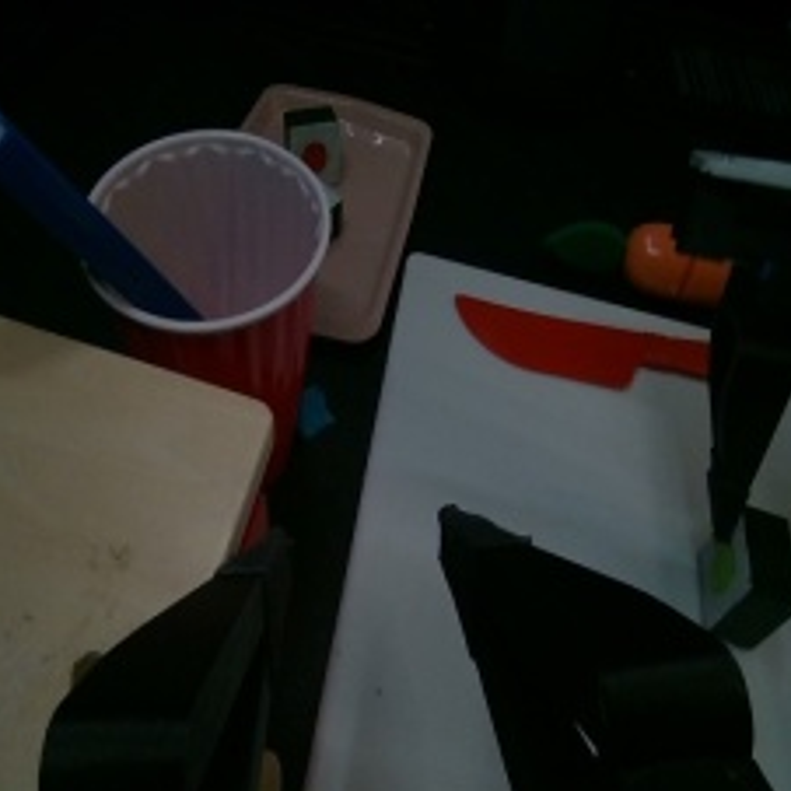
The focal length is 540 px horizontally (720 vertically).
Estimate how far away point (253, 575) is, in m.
0.112
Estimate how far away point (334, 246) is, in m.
0.360
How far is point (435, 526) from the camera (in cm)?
25.9
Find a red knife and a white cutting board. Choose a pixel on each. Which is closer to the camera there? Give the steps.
Red knife: at (561, 348), depth ≈ 32.1 cm
White cutting board: at (407, 785), depth ≈ 20.4 cm
Comparison: 20.4 < 32.1
Closer: white cutting board
